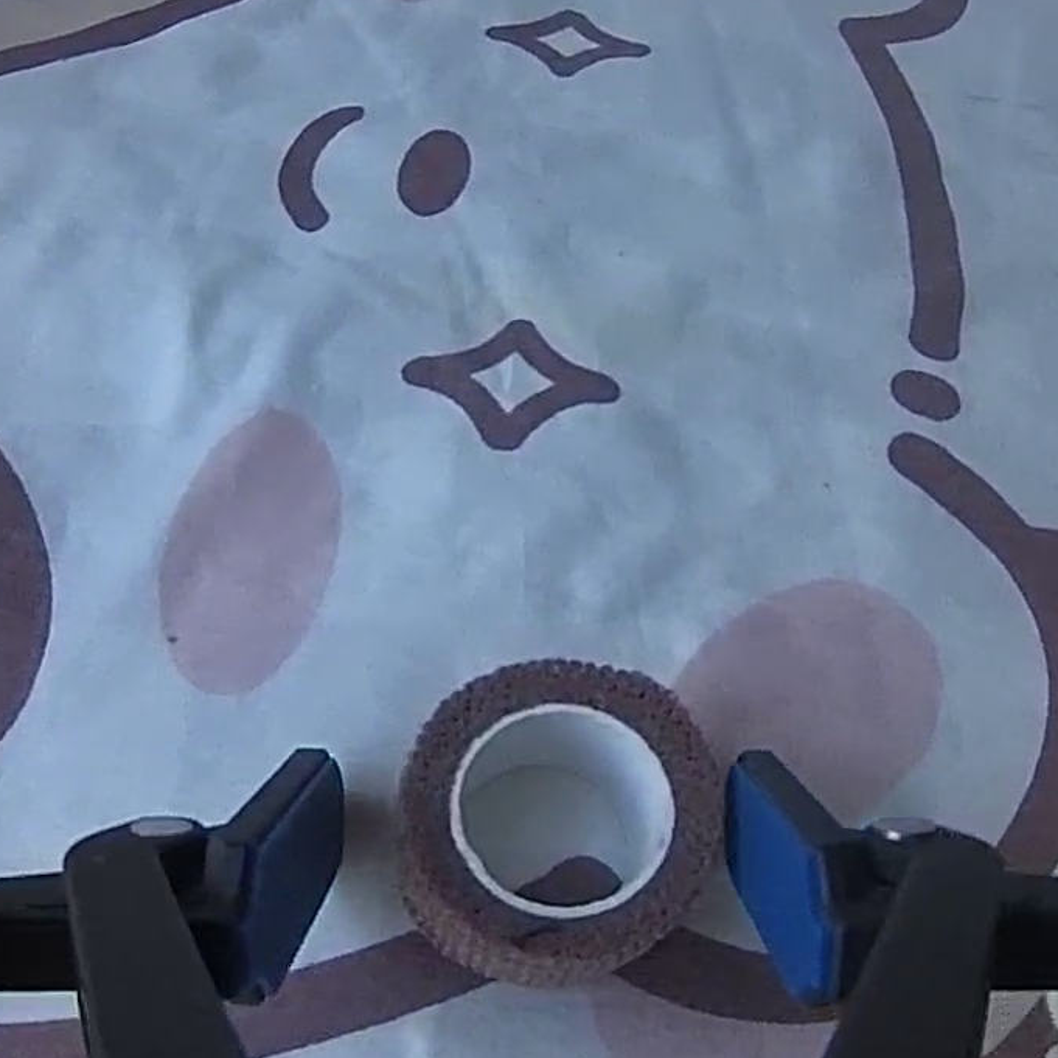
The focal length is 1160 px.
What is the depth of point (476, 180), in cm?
23.5
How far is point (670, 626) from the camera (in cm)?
19.1
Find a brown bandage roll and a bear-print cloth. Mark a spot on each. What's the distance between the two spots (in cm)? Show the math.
Brown bandage roll: pixel (541, 766), depth ≈ 15.7 cm
Bear-print cloth: pixel (153, 267), depth ≈ 21.6 cm
Gap in the image plane ≈ 11.2 cm
Depth gap = 21.6 - 15.7 = 5.9 cm
Distance = √(gap in the image plane² + depth gap²) = √(11.2² + 5.9²) = 12.7 cm
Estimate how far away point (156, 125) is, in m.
0.235
